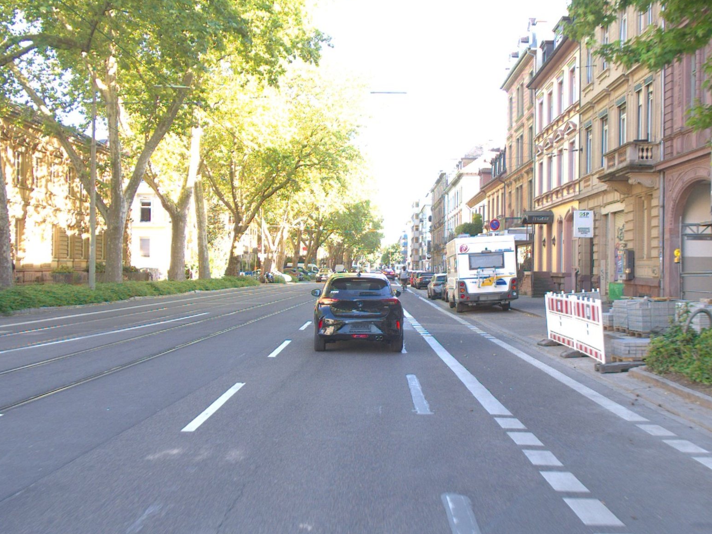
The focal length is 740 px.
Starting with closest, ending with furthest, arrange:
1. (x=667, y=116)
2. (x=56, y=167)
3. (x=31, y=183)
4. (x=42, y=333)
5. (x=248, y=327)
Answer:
(x=42, y=333) < (x=248, y=327) < (x=667, y=116) < (x=31, y=183) < (x=56, y=167)

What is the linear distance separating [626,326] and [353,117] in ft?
144

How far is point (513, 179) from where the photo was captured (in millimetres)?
51770

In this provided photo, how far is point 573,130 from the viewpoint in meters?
35.9

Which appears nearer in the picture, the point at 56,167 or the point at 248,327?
the point at 248,327

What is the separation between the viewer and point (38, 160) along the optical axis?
50953mm

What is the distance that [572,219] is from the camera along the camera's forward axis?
37.4 m

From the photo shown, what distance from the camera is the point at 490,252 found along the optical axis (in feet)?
91.5

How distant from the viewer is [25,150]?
4857 centimetres

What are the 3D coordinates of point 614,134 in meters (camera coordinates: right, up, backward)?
(10.28, 5.00, -29.16)

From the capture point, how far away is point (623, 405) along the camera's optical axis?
29.0ft

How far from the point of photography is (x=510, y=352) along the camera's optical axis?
47.9 feet

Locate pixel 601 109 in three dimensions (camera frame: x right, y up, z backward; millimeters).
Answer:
(10418, 6346, -31109)

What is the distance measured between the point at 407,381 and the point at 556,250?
31033mm

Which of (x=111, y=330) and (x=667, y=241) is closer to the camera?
(x=111, y=330)

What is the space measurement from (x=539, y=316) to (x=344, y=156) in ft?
118

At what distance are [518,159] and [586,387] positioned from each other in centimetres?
4312

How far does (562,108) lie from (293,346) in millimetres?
28827

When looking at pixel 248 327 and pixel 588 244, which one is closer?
pixel 248 327

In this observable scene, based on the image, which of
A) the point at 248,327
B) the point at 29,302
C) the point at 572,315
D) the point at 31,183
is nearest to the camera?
the point at 572,315

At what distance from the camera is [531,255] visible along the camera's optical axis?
40.7 metres

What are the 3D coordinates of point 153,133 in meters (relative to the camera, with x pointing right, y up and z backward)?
(-11.49, 7.26, -42.52)

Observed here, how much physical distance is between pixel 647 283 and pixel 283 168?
37796 millimetres
